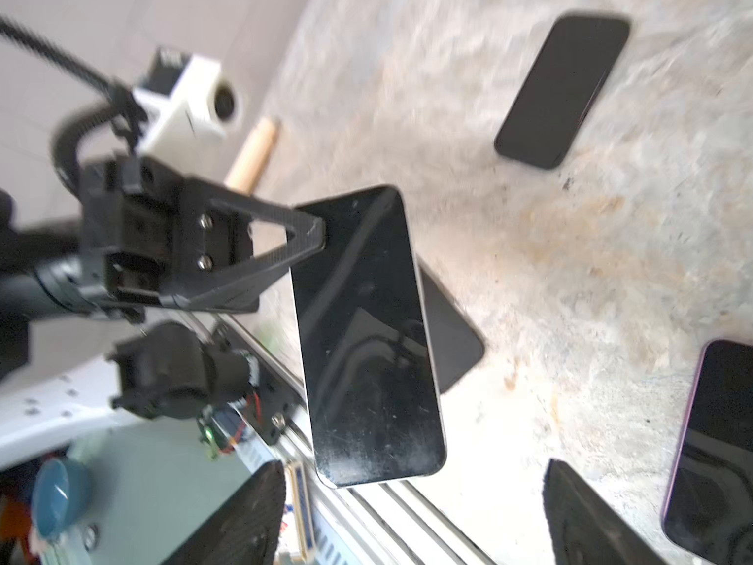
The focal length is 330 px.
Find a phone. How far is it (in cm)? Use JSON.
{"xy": [587, 40], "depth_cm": 33.7}
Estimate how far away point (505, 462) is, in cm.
30.8
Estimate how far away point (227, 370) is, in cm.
41.4
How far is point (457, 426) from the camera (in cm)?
33.3
